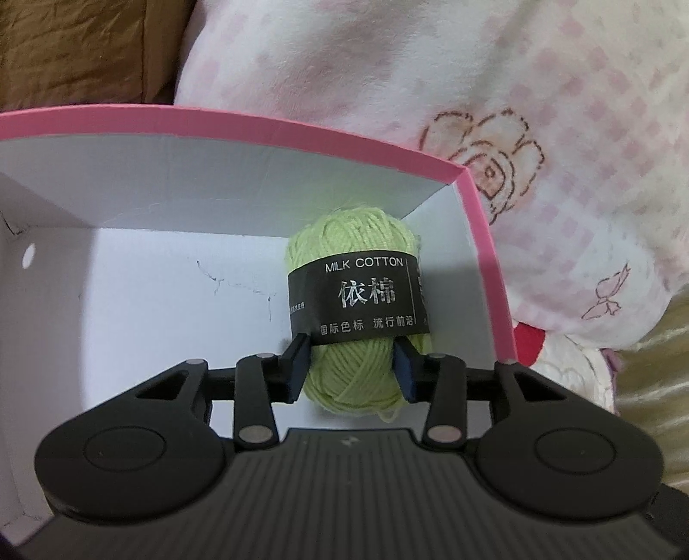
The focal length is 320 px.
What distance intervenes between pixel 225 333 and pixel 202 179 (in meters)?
0.090

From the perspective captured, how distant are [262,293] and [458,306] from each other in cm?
11.5

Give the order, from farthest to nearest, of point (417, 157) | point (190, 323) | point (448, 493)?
point (190, 323)
point (417, 157)
point (448, 493)

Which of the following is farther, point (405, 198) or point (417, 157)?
point (405, 198)

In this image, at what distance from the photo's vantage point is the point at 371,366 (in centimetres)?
14.2

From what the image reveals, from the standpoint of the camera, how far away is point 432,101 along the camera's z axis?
0.144 m

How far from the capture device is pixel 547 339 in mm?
294

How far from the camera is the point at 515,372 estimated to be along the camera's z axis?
0.267 ft

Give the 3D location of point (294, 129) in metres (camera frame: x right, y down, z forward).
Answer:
(-0.021, -0.052, 0.115)

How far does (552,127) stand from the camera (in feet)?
0.512

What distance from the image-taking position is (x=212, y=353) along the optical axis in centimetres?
17.0

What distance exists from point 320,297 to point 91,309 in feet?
0.459

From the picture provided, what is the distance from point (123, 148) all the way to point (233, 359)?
5.04 inches

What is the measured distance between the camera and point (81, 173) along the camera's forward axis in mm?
106

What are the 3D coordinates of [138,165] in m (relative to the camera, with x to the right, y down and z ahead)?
(-0.091, -0.044, 0.113)

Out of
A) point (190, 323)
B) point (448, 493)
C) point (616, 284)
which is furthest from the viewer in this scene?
point (616, 284)

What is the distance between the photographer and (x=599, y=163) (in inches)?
6.59

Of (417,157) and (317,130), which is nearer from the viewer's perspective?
(317,130)

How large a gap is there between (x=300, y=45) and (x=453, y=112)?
0.084 meters

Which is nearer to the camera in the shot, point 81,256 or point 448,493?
point 448,493

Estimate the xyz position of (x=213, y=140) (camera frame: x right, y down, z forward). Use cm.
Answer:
(-5.3, -4.9, 11.1)

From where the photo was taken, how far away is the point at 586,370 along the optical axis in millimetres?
312

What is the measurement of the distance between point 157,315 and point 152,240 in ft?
0.156
